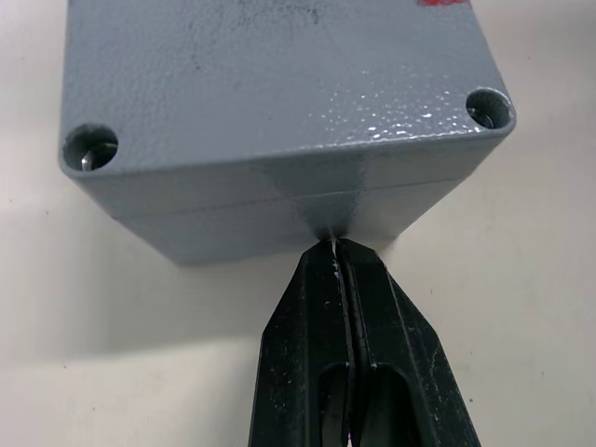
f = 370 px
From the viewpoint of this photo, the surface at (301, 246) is 95 millimetres away.
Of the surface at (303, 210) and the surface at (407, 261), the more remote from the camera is the surface at (407, 261).
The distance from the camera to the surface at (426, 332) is 63 millimetres.
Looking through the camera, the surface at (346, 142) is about 56 millimetres away.
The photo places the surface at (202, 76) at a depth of 60 millimetres.
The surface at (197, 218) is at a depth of 71 millimetres.
